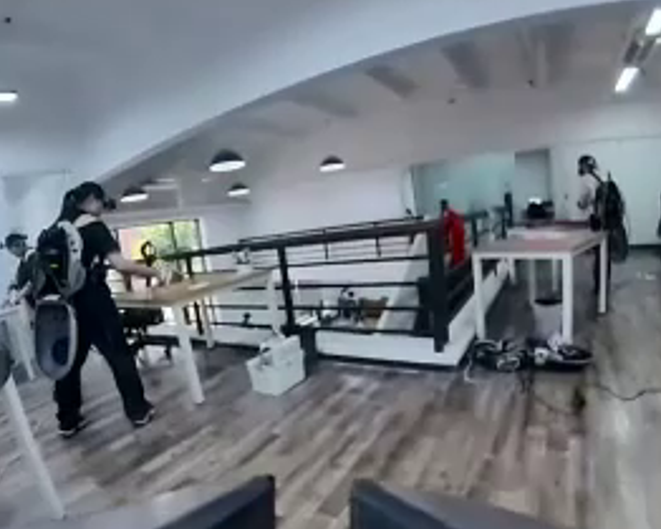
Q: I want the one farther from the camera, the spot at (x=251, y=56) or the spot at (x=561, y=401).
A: the spot at (x=251, y=56)
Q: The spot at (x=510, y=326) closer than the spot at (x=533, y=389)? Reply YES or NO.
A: NO
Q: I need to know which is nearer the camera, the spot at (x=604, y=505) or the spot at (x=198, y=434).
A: the spot at (x=604, y=505)
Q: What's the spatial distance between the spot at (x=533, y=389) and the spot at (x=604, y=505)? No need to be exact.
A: 1.0 metres
